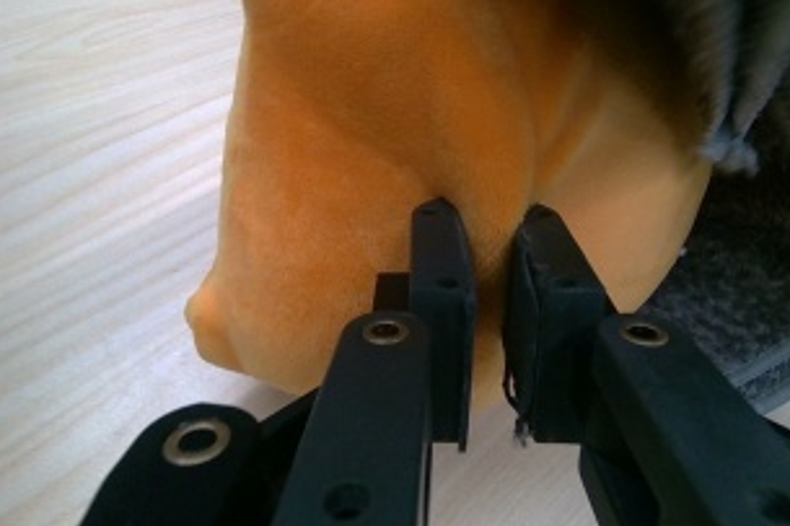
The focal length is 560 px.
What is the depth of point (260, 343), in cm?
11.8
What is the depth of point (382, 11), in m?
0.09
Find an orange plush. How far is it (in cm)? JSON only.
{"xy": [462, 68], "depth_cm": 9.1}
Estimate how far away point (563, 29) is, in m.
0.11
